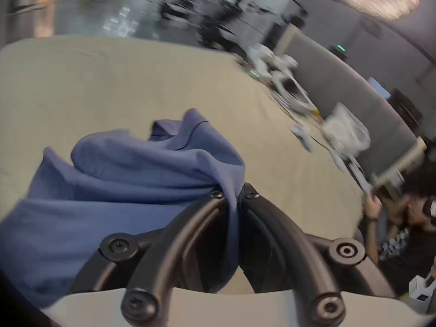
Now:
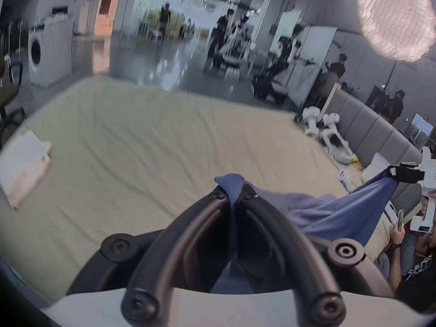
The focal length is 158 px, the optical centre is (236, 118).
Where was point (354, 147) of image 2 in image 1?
[314, 98]
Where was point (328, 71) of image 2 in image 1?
[286, 24]
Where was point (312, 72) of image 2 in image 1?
[268, 21]
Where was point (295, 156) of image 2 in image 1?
[233, 102]
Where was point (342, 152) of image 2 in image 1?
[299, 100]
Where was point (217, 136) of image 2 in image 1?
[115, 77]
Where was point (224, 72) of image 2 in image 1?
[171, 23]
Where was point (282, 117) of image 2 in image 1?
[226, 57]
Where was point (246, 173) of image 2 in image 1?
[141, 128]
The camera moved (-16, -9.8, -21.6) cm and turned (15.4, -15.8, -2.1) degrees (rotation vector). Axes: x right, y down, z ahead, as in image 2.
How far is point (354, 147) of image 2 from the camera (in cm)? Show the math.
Same point in image 1: (314, 98)
Lens distortion: too large to triangulate
Estimated depth ≈ 95.8 cm
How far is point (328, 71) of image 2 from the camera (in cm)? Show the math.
Same point in image 1: (286, 24)
Lens distortion: too large to triangulate
Estimated depth ≈ 322.1 cm
